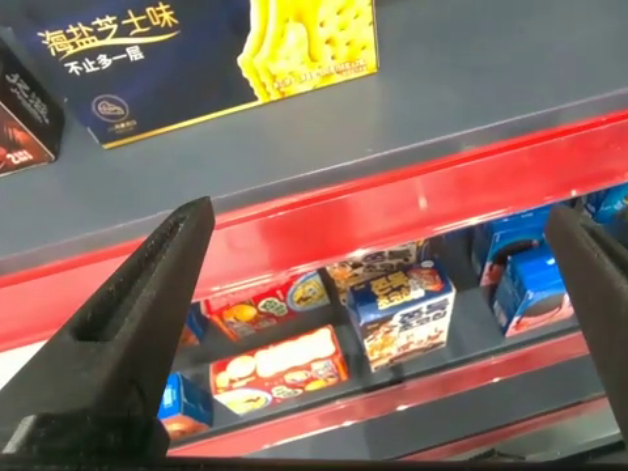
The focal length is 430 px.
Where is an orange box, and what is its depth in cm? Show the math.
Position in the image: (297, 365)
Edge pixels: (212, 393), (341, 352)
Size in the image = √((341 - 212)² + (393 - 352)²) = 135 px
Real size ≈ 15.4 cm
Depth = focal length · real size / size in the image = 430 · 15.4 / 135 = 49.1 cm
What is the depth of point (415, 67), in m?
0.232
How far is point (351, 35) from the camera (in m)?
0.210
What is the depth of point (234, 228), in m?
0.198
